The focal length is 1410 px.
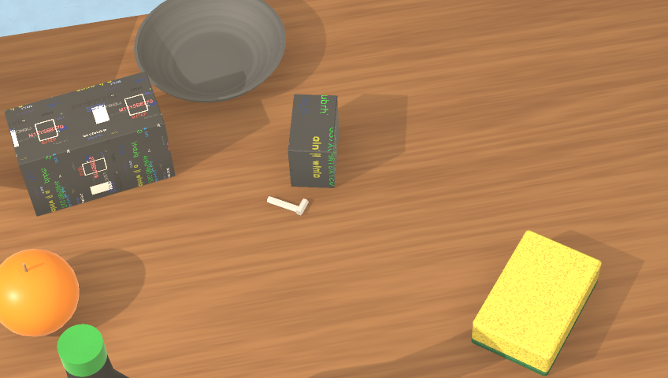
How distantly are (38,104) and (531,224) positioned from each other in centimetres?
44.7

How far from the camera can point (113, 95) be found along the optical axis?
4.094ft

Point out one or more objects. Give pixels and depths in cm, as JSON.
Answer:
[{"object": "hex key", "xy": [289, 205], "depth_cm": 126.1}, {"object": "box", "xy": [313, 141], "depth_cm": 124.1}]

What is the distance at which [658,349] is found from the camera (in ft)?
3.84

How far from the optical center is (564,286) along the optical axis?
1.17m

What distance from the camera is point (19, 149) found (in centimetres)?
121.6

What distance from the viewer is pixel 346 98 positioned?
4.395 feet

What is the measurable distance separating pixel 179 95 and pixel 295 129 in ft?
0.41

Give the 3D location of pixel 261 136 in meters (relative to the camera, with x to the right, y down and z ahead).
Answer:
(-0.068, -0.049, 1.315)

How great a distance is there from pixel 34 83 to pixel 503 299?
1.672ft

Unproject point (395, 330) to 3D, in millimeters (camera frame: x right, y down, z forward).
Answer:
(52, 119, 1189)

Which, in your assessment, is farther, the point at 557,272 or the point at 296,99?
the point at 296,99

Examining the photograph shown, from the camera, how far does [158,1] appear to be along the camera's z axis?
2.62m

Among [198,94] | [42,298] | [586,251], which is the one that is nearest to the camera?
[42,298]

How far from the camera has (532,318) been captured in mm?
1155

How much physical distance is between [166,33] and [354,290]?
341 mm

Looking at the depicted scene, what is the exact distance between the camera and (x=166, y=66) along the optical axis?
53.56 inches

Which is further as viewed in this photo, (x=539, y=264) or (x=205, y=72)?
(x=205, y=72)
